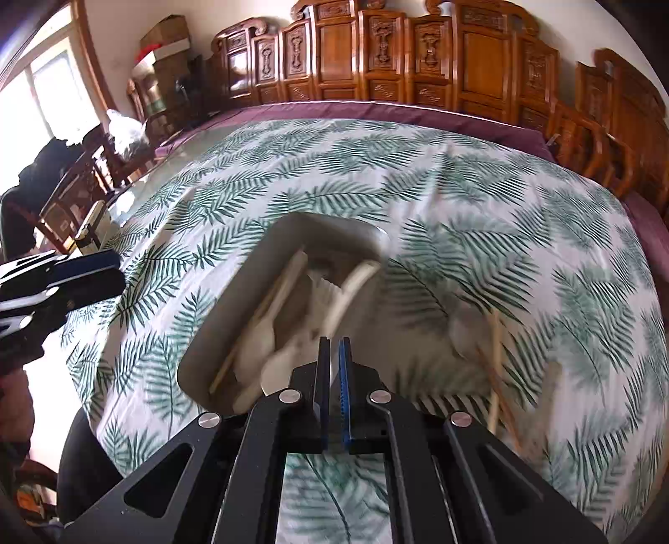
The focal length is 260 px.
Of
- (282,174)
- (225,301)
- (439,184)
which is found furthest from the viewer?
(282,174)

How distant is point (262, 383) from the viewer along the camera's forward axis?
0.622ft

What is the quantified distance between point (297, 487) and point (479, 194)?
42.4cm

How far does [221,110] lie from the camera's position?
4.573ft

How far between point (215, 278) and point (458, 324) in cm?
28.3

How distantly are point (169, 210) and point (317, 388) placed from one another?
1.672 ft

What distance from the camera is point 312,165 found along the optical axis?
0.429 metres

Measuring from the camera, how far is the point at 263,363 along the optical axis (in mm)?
216

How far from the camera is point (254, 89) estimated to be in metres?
1.214

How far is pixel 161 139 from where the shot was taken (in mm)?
1217

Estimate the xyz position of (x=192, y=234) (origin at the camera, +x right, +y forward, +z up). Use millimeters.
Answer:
(-226, 366, 78)

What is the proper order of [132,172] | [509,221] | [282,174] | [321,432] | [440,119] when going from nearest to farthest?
[321,432] → [509,221] → [282,174] → [440,119] → [132,172]

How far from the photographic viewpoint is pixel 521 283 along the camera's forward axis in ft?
0.771

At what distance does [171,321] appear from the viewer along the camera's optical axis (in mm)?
272

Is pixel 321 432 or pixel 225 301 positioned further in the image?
pixel 225 301

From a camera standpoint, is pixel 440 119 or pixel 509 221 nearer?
pixel 509 221

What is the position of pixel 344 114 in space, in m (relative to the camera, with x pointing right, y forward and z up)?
(0.047, 0.888, 0.680)

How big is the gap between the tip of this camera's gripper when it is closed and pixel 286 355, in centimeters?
10.0

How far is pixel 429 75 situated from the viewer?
2.629ft

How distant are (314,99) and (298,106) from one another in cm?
13.9

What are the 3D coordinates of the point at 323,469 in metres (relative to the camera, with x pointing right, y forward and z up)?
(-0.008, 0.166, -0.149)

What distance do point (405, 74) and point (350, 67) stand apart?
27.8 cm

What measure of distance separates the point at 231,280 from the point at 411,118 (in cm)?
93.4

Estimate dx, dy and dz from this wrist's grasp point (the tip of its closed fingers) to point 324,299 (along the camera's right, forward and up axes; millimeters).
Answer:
(-9, 111, 20)

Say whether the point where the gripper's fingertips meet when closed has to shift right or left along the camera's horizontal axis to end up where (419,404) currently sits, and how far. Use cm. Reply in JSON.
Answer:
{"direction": "right", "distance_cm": 7.0}

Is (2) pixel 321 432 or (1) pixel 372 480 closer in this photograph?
(2) pixel 321 432

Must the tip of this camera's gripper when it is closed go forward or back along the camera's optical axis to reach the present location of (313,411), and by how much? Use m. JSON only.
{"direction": "back", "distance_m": 0.050}
